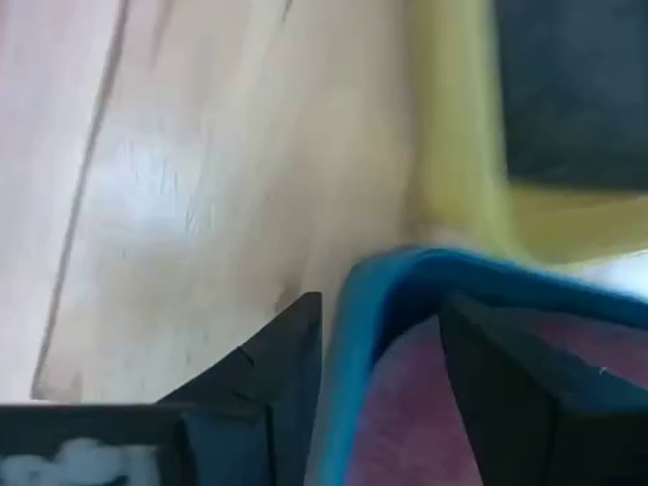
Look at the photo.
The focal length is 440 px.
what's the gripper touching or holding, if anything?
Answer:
looks like the rim of a blue bin
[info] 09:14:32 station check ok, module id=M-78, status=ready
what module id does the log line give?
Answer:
the module id in the log is M-78.
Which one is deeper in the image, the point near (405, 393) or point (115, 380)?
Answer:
point (115, 380)
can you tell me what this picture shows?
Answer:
it's a blurry close-up of dark gripper fingers around the edge of a blue container with something pinkish inside, next to a yellow container on a light wooden surface.
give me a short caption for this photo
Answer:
gripper at the edge of a blue bin
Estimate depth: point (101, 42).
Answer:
6.1 inches
